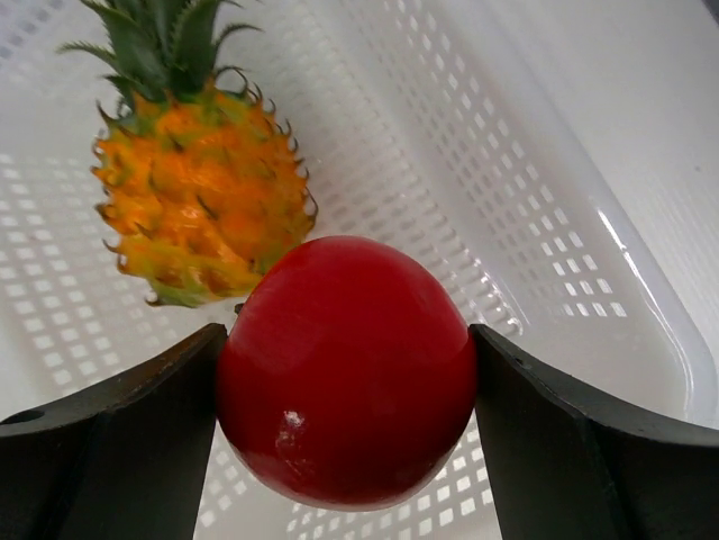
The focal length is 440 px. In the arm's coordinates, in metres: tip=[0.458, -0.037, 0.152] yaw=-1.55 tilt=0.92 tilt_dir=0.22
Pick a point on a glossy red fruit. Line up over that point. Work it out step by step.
Glossy red fruit: at (337, 394)
Going straight down, the gripper lands at: (348, 333)
Gap right in the image ≈ 0.009 m (as if seen from straight overhead; perspective puts the point's pixel left of the landing spot)
Gap up in the image ≈ -0.009 m
Image right, in the arm's axes = (cos(yaw), sin(yaw)) = (cos(-1.55), sin(-1.55)) = (0.021, -1.000)
Image up, in the arm's axes = (-sin(yaw), cos(yaw)) = (1.000, 0.021)
Move = gap right × image right + gap up × image up = 0.009 × (0.021, -1.000) + (-0.009) × (1.000, 0.021) = (-0.009, -0.009) m
Target = tip + move = (0.458, -0.037) + (-0.009, -0.009) = (0.449, -0.046) m
Distance to move = √((-0.009)² + (-0.009)²) = 0.013 m
Lined up to begin with (within 0.02 m)? 0.013 < 0.02, so yes
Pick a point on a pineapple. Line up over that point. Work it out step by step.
Pineapple: at (197, 203)
Going straight down, the gripper lands at: (348, 333)
Gap right in the image ≈ -0.073 m
Gap up in the image ≈ 0.051 m
Image right, in the arm's axes = (cos(yaw), sin(yaw)) = (cos(-1.55), sin(-1.55)) = (0.021, -1.000)
Image up, in the arm's axes = (-sin(yaw), cos(yaw)) = (1.000, 0.021)
Move = gap right × image right + gap up × image up = -0.073 × (0.021, -1.000) + 0.051 × (1.000, 0.021) = (0.049, 0.074) m
Target = tip + move = (0.458, -0.037) + (0.049, 0.074) = (0.507, 0.037) m
Distance to move = √(0.049² + 0.074²) = 0.089 m
Lined up to begin with (within 0.02 m)? 0.089 ≥ 0.02, so no
